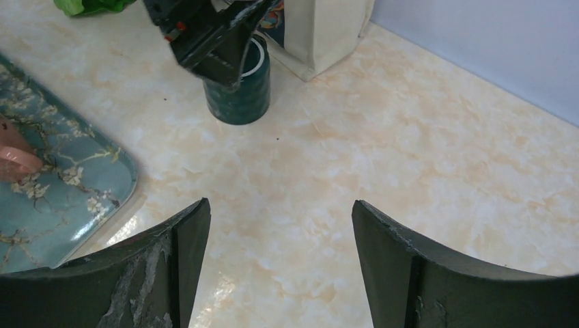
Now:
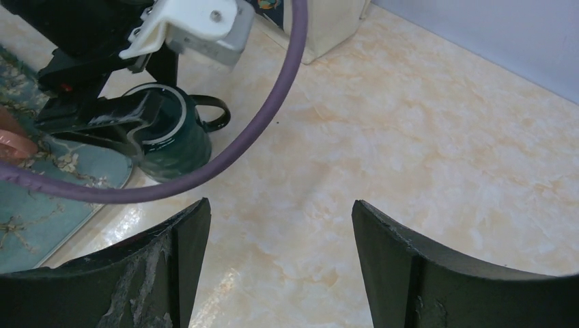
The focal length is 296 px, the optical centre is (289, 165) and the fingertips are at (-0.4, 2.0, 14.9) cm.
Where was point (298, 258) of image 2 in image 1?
[296, 274]
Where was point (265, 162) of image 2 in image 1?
[265, 178]
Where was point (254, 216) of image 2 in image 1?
[254, 232]
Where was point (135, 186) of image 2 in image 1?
[138, 200]
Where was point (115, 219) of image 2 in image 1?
[117, 233]
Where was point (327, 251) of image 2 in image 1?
[325, 267]
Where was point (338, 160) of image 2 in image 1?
[337, 177]
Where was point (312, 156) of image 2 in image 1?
[311, 173]
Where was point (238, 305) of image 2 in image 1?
[237, 320]
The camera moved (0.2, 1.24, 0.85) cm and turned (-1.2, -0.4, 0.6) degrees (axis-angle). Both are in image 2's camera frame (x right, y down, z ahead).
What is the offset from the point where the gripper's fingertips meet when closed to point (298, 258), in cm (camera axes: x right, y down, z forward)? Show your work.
Match in image 1: (296, 274)
Lens distortion: small
Without the rotation = (296, 274) rotated by (1.2, 0.4, -0.6) degrees = (299, 267)
Shift in y = 267 - 258 = 9 px, too small to triangulate
Estimated depth ≈ 32.6 cm
Right of the camera = (x - centre x) · depth / focal length = (298 - 289) · 32.6 / 296 = 1.0 cm
Down from the camera = (y - centre y) · depth / focal length = (258 - 165) · 32.6 / 296 = 10.2 cm
From the fingertips = (right, down, depth) - fingertips = (1.0, 10.2, 32.6) - (-0.4, 2.0, 14.9) = (1.4, 8.2, 17.7) cm
Between the fingers? no
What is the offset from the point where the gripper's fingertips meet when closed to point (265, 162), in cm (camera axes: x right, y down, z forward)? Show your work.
Match in image 1: (265, 178)
Lens distortion: small
Without the rotation = (265, 178) rotated by (1.2, 0.4, -0.6) degrees = (267, 172)
Shift in y = 172 - 162 = 10 px
Pixels from centre = 172 - 165 = 7 px
Depth = (focal length · move down - pixels from centre · move ahead) / shift = (296 · 1.24 - 7 · 0.85) / 10 = (367.04 - 5.95) / 10 = 361.09 / 10 = 36.1 cm
Right of the camera = (x - centre x) · depth / focal length = (265 - 289) · 36.1 / 296 = -2.9 cm
Down from the camera = (y - centre y) · depth / focal length = (162 - 165) · 36.1 / 296 = -0.4 cm
From the fingertips = (right, down, depth) - fingertips = (-2.9, -0.4, 36.1) - (-0.4, 2.0, 14.9) = (-2.5, -2.4, 21.2) cm
Between the fingers? no
